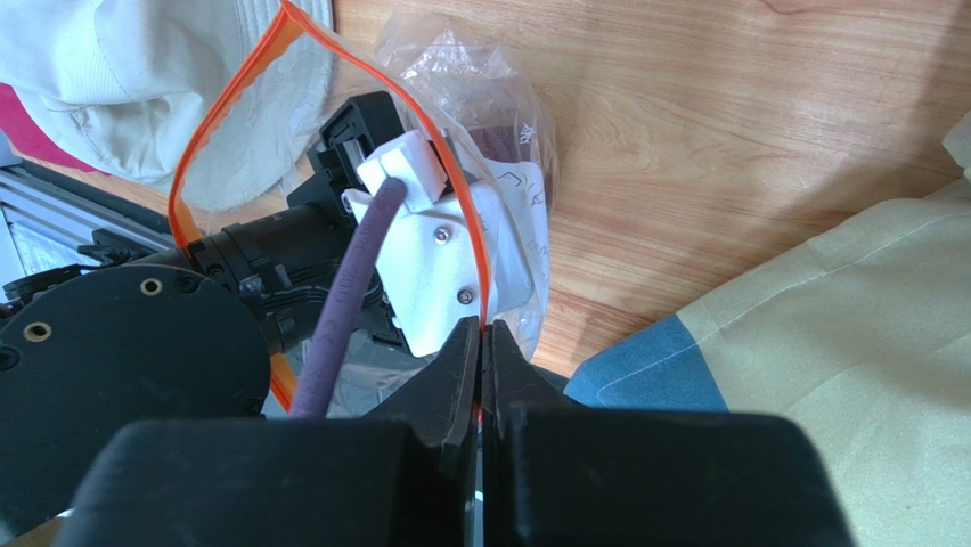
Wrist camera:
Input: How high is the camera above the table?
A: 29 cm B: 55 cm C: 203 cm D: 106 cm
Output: A
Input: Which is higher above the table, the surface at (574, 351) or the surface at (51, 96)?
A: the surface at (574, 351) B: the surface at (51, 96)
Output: B
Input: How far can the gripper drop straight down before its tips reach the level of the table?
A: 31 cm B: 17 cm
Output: B
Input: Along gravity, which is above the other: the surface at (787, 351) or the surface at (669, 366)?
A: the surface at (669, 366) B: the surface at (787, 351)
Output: B
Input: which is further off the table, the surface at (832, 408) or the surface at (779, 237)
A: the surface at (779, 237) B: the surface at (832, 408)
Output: B
